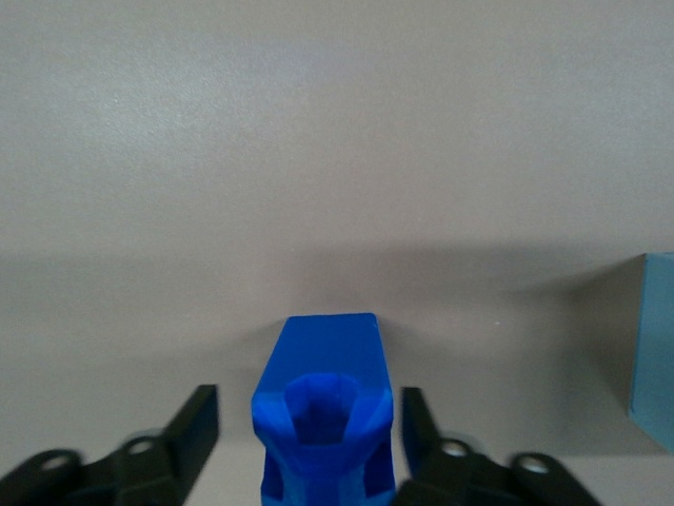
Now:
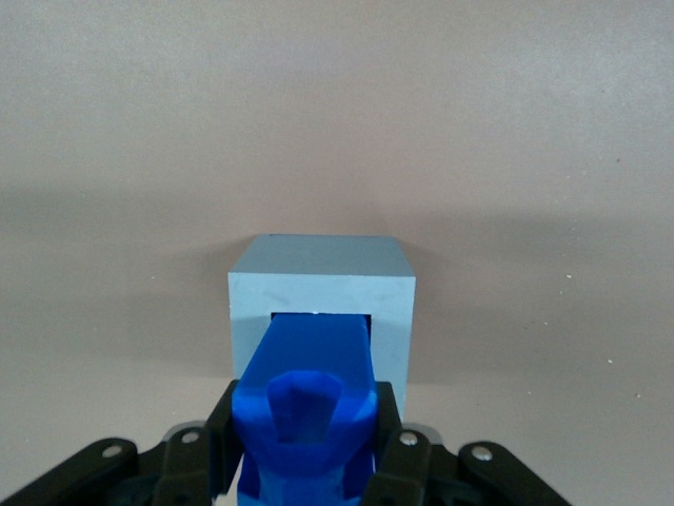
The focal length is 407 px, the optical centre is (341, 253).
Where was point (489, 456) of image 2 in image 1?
on the gripper
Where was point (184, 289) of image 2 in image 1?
[540, 338]
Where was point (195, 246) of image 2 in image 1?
[561, 278]
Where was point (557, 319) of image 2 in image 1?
out of view
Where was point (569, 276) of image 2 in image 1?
out of view
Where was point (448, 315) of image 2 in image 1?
out of view
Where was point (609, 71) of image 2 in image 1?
out of view
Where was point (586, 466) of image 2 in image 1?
out of view
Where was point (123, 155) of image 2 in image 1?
[481, 165]
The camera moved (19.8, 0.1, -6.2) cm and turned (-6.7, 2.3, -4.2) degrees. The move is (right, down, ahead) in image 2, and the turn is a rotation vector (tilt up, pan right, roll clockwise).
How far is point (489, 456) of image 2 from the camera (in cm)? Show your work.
Match in image 1: it moves with the camera, so can't triangulate
Depth ~ 9.6 cm
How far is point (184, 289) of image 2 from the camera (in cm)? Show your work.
Match in image 1: (540, 338)
Lens distortion: small
Without the rotation = (540, 338) rotated by (6.7, -2.3, 4.2) degrees = (512, 301)
Shift in x = 512 - 184 = 328 px
Pixels from centre = 512 - 341 = 171 px
Depth = (focal length * move right - pixels from centre * move ahead) / shift = (407 * 19.8 - 171 * (-6.2)) / 328 = (8058.6 - (-1060.2)) / 328 = 9118.8 / 328 = 27.8 cm
